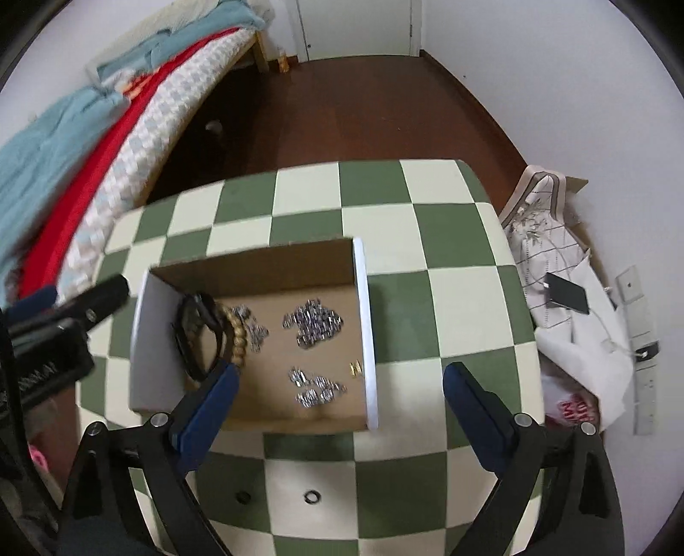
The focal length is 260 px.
How much distance separates the camera from the checkered table seen at (449, 299), in centimetres? Digits only.
22.1

Camera-wise, the cardboard box seen at (366, 324) or the surface at (497, 286), which is closer?
cardboard box seen at (366, 324)

What depth does the camera see the black watch seen at (197, 337) at, in centimetres? Digits only.
22.6

